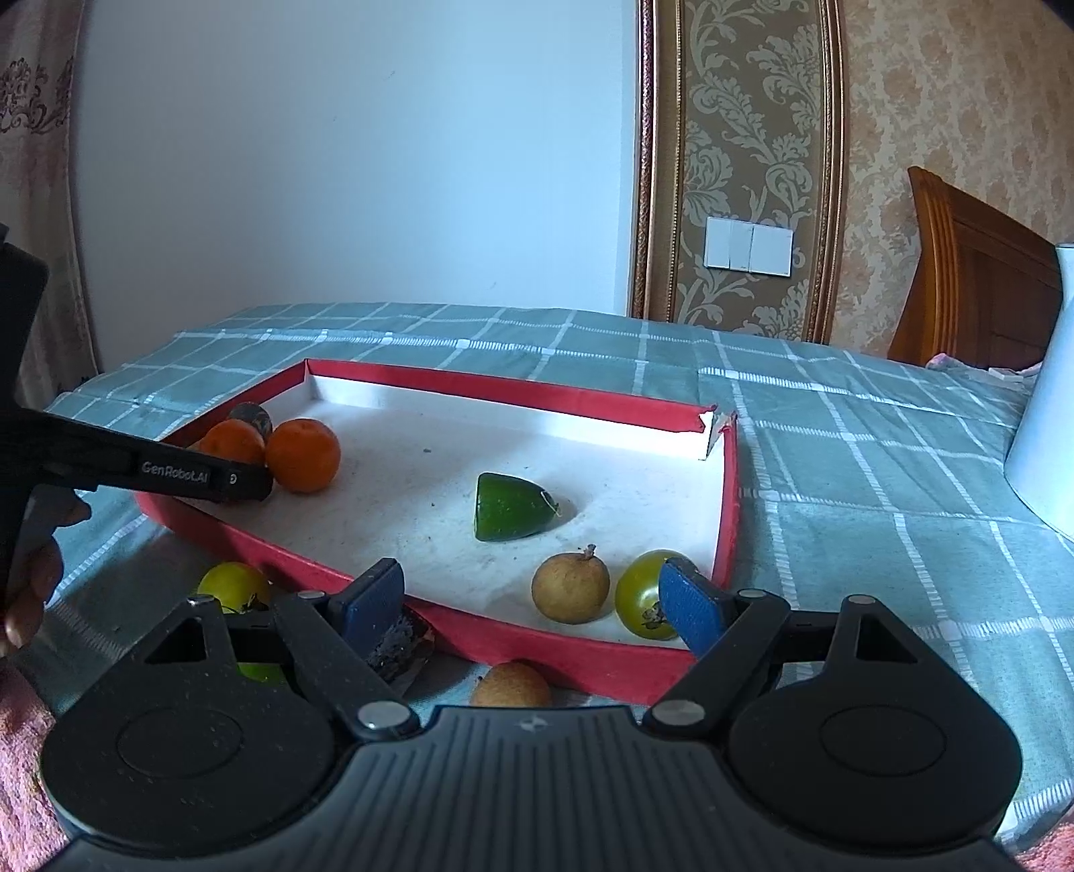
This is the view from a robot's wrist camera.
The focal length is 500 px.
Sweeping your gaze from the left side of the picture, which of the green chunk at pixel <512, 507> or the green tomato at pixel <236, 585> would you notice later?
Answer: the green chunk
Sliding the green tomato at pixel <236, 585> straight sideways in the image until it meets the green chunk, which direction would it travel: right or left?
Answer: right
